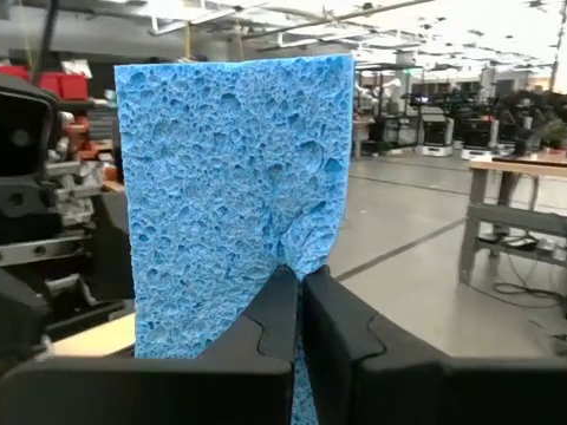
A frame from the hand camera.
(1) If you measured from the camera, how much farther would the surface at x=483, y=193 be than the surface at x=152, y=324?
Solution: Around 2.38m deeper.
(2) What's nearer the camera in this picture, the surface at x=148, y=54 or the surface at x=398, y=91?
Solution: the surface at x=148, y=54
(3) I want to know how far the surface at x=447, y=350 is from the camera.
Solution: Somewhere near 1.95m.
